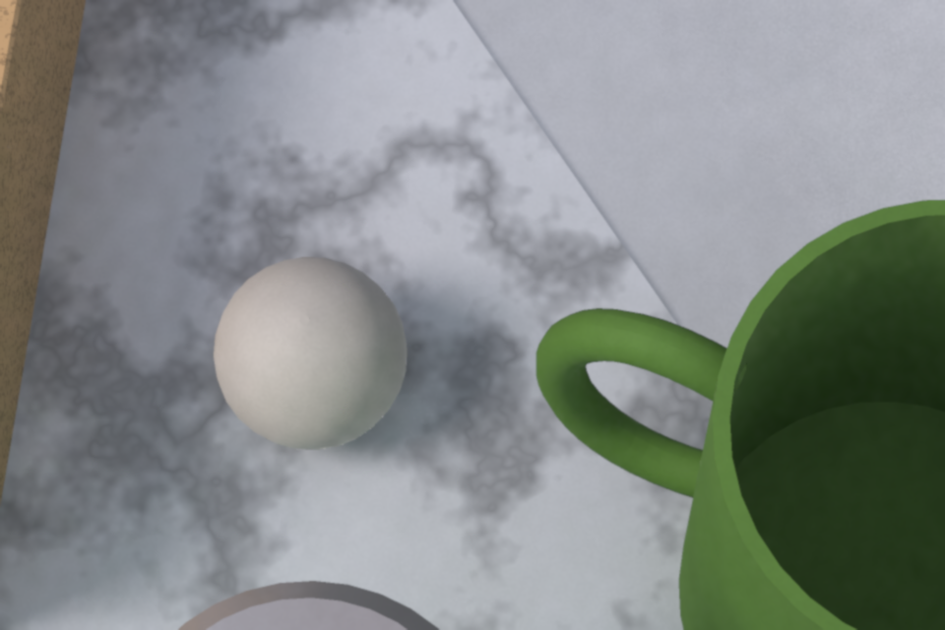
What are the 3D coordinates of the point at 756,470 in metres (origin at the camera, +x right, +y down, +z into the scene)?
(0.060, 0.033, 0.616)

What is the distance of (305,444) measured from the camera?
23.70 inches

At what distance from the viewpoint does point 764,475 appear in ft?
2.019

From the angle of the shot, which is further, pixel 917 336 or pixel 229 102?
pixel 229 102

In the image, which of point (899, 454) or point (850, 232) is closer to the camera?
point (850, 232)

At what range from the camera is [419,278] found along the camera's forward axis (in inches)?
25.04

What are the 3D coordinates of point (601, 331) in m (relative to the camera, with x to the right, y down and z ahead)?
(0.024, 0.003, 0.535)

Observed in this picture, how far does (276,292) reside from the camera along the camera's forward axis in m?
0.594

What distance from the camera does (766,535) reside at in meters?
0.611

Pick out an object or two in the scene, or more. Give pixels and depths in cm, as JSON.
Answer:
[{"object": "mug", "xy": [797, 432], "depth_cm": 61.9}]

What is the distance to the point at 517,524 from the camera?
616mm

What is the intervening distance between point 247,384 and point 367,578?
0.051 meters

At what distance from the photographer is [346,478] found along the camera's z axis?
620mm

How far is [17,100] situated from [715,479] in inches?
6.91

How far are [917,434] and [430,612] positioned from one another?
0.360 feet

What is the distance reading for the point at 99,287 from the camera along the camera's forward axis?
63.6 centimetres

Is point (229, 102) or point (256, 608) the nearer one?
point (256, 608)

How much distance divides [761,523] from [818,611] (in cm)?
11.5
